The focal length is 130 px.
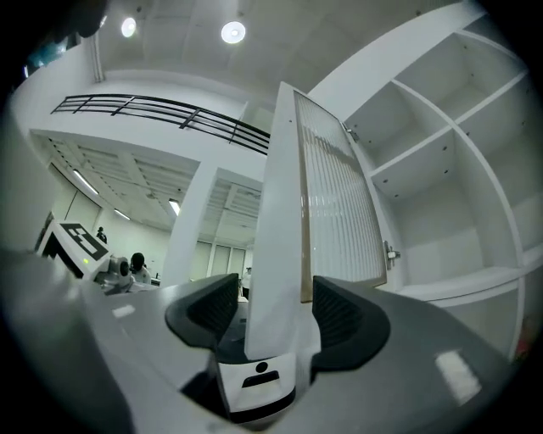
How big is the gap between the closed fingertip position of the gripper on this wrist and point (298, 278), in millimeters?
36

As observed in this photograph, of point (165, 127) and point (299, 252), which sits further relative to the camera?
point (165, 127)

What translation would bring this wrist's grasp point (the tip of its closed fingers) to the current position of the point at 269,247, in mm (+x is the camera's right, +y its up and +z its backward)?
(4, 24, -2)

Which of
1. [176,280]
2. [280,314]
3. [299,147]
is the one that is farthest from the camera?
[176,280]

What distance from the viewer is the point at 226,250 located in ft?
20.192

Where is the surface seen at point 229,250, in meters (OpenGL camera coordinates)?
(-2.225, -1.867, -6.245)

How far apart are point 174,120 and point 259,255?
2561mm

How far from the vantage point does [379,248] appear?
201 millimetres

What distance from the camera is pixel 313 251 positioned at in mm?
128

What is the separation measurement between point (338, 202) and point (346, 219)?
2.9 cm

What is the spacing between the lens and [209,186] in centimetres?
125.0

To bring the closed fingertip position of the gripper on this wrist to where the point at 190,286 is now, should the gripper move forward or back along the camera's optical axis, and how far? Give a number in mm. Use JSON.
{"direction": "back", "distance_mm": 50}

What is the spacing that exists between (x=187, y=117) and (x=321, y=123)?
236.3 cm

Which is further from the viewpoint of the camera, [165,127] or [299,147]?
[165,127]

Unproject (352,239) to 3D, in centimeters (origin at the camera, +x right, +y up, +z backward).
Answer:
(11.6, -3.7, -16.7)

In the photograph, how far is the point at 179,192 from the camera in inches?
90.42

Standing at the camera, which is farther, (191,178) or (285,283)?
(191,178)

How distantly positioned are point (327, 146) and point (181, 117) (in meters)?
2.482

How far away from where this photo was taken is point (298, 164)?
168mm

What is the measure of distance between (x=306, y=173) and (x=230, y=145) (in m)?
1.716

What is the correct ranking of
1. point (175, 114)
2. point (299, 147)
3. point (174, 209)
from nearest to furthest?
1. point (299, 147)
2. point (175, 114)
3. point (174, 209)

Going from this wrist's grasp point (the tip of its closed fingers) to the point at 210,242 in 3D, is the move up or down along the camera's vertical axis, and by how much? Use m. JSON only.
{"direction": "down", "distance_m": 1.286}

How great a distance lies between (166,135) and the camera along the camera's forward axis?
45.68 inches

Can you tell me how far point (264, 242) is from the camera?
0.358 ft

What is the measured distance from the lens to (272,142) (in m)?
0.170

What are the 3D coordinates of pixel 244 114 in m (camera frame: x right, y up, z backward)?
(-0.731, 2.598, -2.800)

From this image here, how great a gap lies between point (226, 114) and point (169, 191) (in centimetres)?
206.5
